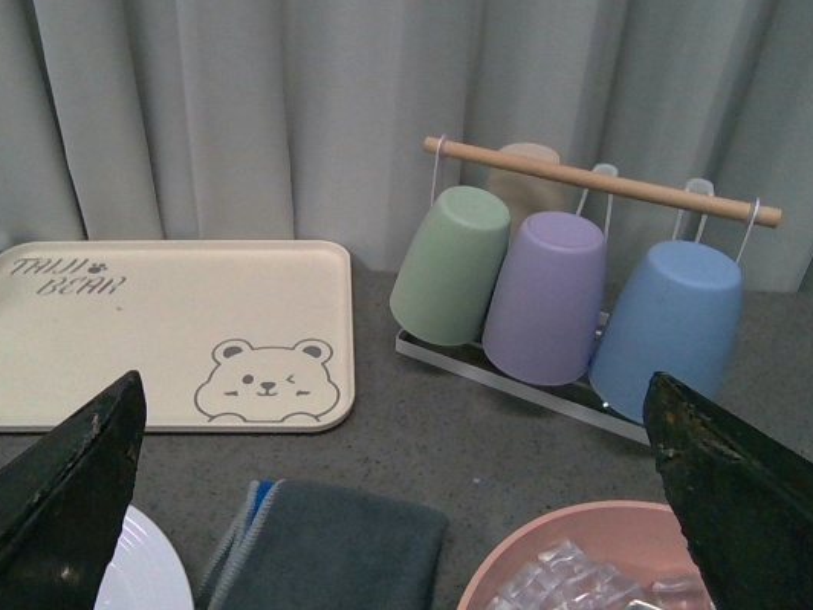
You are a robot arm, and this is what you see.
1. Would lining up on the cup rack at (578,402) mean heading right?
Yes.
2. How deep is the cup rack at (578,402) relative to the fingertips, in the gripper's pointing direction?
Only counting the approach direction, the cup rack at (578,402) is forward of the fingertip plane by 263 mm.
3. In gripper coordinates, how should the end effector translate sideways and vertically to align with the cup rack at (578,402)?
The alignment correction needed for the cup rack at (578,402) in the gripper's own frame is 177 mm to the right and 258 mm down.
